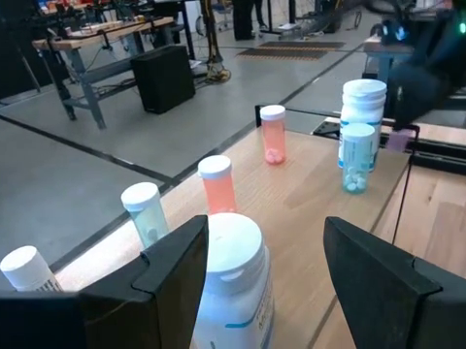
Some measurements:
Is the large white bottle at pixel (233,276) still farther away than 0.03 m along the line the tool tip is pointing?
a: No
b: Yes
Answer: a
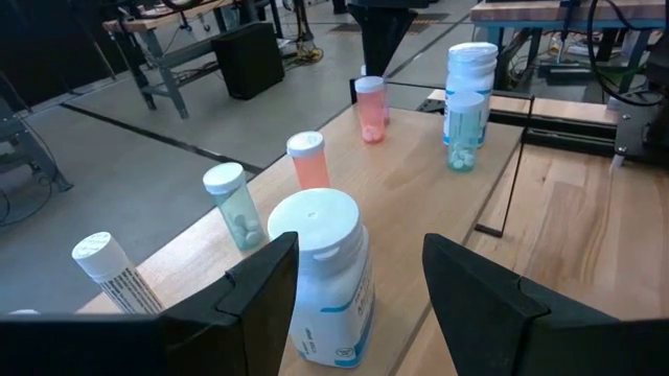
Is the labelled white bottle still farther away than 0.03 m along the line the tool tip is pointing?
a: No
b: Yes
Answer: b
